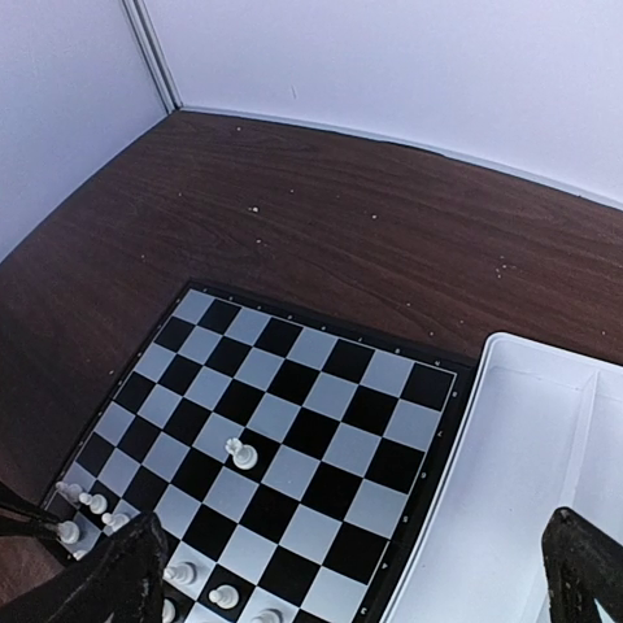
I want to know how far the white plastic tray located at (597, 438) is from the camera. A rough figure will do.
About 11 inches

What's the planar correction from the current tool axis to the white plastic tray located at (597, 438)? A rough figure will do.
Right by 7 inches, then down by 4 inches

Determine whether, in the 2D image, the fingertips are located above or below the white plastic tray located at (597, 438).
Below

